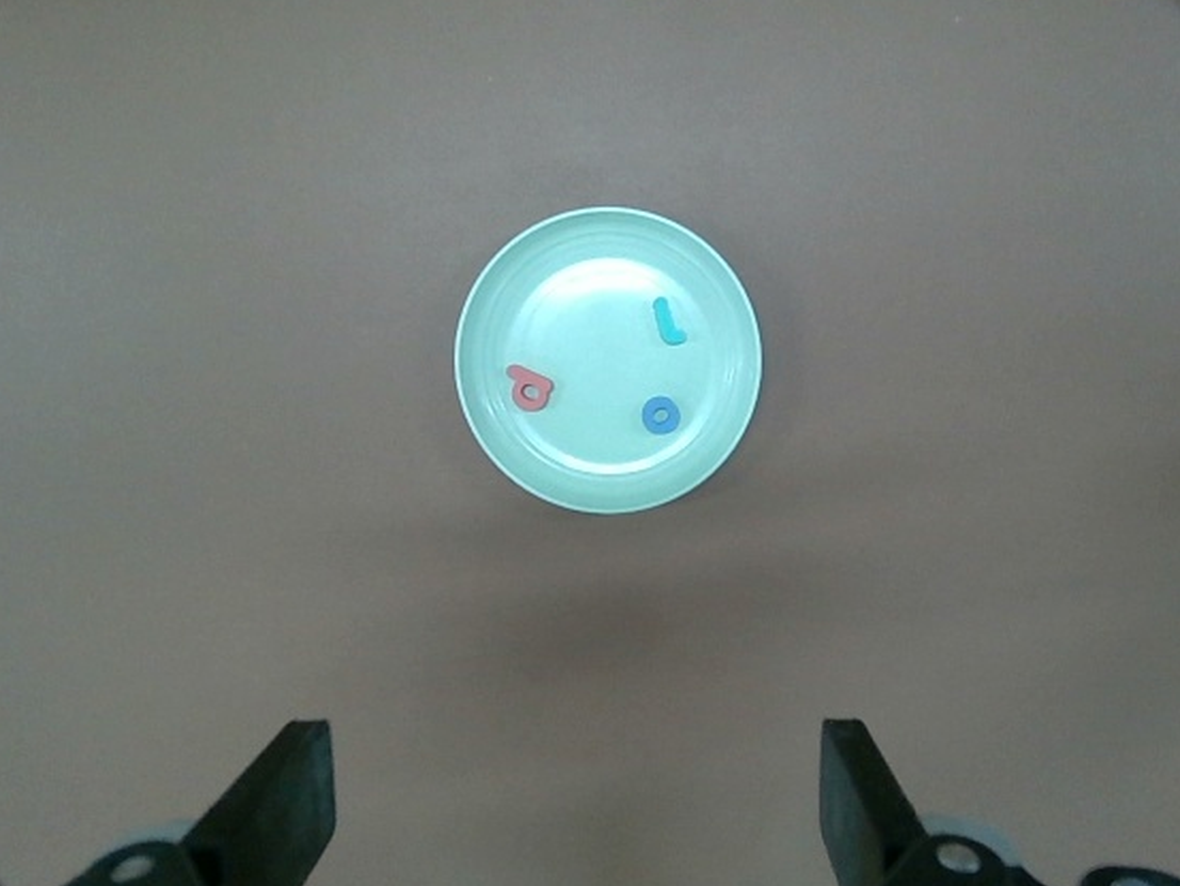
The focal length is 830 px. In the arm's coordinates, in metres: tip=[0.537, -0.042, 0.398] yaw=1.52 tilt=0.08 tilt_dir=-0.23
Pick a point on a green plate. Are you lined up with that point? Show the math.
Green plate: pixel (583, 287)
Where the gripper would land: (624, 420)
Offset right in the picture ≈ -0.025 m
Offset up in the picture ≈ 0.089 m
Picture right, in the arm's axes = (cos(yaw), sin(yaw)) = (cos(1.52), sin(1.52)) = (0.051, 0.999)
Picture up, in the arm's axes = (-sin(yaw), cos(yaw)) = (-0.999, 0.051)
Move = offset right · picture right + offset up · picture up = -0.025 · (0.051, 0.999) + 0.089 · (-0.999, 0.051) = (-0.090, -0.020) m
Target = tip + move = (0.537, -0.042) + (-0.090, -0.020) = (0.447, -0.062) m
Length of the move = √((-0.090)² + (-0.020)²) = 0.092 m
Lined up (within 0.02 m)? 0.092 ≥ 0.02, so no
